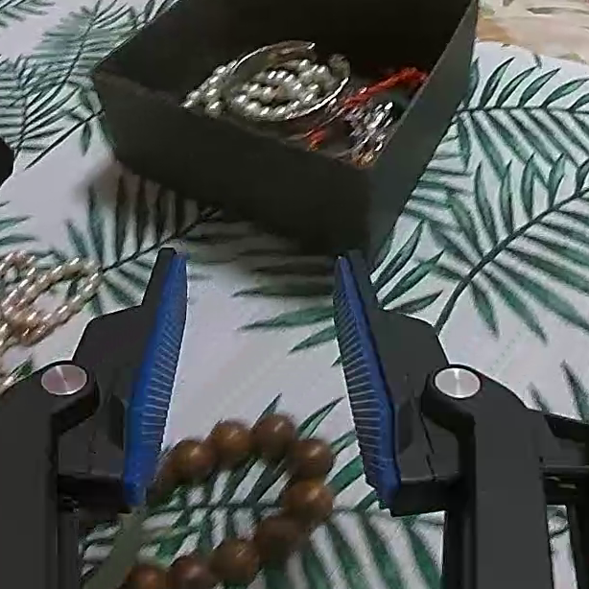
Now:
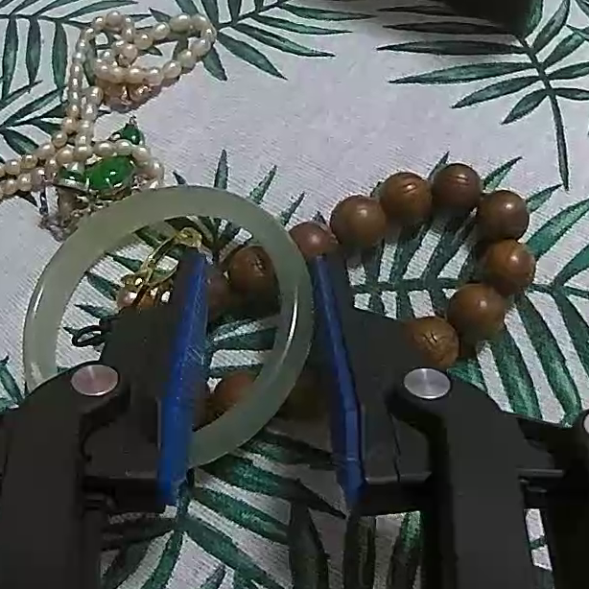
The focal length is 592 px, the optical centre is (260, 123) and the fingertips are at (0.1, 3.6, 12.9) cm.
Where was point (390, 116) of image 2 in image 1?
[235, 361]
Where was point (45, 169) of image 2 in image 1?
out of view
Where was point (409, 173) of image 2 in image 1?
[235, 420]
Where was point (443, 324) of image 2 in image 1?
[250, 545]
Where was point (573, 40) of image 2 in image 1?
[416, 273]
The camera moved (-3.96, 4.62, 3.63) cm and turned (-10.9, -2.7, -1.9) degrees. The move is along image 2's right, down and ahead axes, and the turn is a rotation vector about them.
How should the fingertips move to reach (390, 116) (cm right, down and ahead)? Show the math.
In image 1: (235, 361)
Lens distortion: noticeable, but triangulation still works here
Without the rotation = (235, 361) rotated by (10.9, 2.7, 1.9) degrees = (258, 237)
Shift in x = 258 - 390 = -132 px
Pixels from centre = 258 - 260 = -2 px
Depth = (focal length * move right - pixels from centre * move ahead) / shift = (592 * (-3.96) - (-2) * 3.63) / (-132) = (-2344.32 - (-7.26)) / (-132) = -2337.06 / (-132) = 17.7 cm
Right of the camera = (x - centre x) * depth / focal length = (390 - 260) * 17.7 / 592 = 3.9 cm
Down from the camera = (y - centre y) * depth / focal length = (116 - 123) * 17.7 / 592 = -0.2 cm
Offset = (right, down, depth) - fingertips = (3.9, -0.2, 17.7) - (0.1, 3.6, 12.9) = (3.8, -3.8, 4.8) cm
Between the fingers? no
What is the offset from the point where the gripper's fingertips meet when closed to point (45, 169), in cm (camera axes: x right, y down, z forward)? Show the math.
In image 1: out of view, so can't triangulate
Depth ≈ 17.1 cm
Right of the camera ≈ -6.5 cm
Down from the camera ≈ 1.4 cm
Offset = (right, down, depth) - fingertips = (-6.5, 1.4, 17.1) - (0.1, 3.6, 12.9) = (-6.6, -2.2, 4.2) cm
Between the fingers? no
